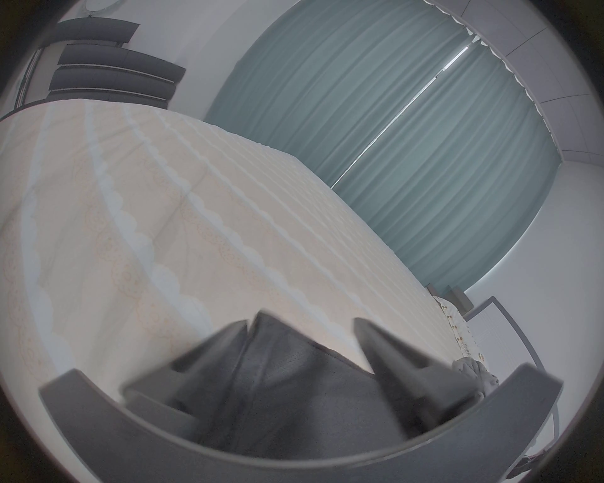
Query: From where this photo was taken, how far away is the spot at x=406, y=133 in cm? Tell me briefly.
Result: The camera is 98.2 cm from the spot at x=406, y=133.
Query: Tell me which of the spot at x=413, y=108 and the spot at x=442, y=216 sits nearer to the lens. Tell me briefly.
Result: the spot at x=413, y=108
Query: How far from the spot at x=180, y=242 is the spot at x=169, y=191 in cm? Tell me briefly.
Result: Roughly 6.8 cm in a straight line.
